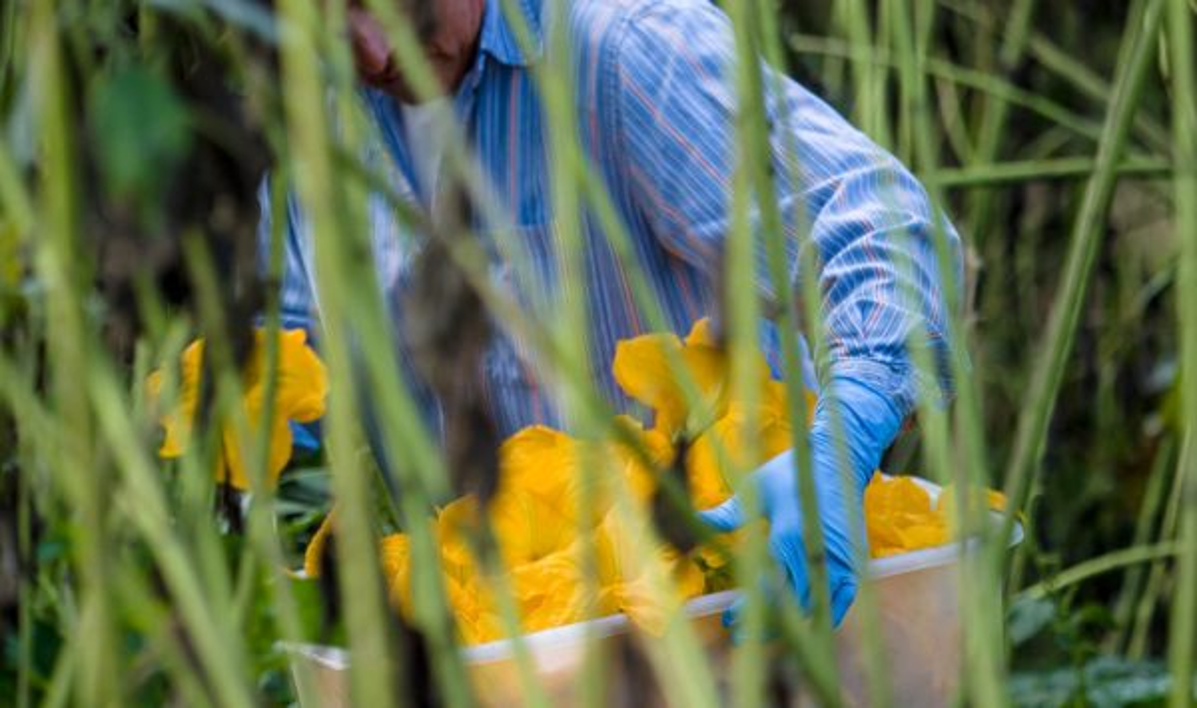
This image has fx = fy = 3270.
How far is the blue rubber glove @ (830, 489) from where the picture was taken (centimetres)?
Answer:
229.4 centimetres
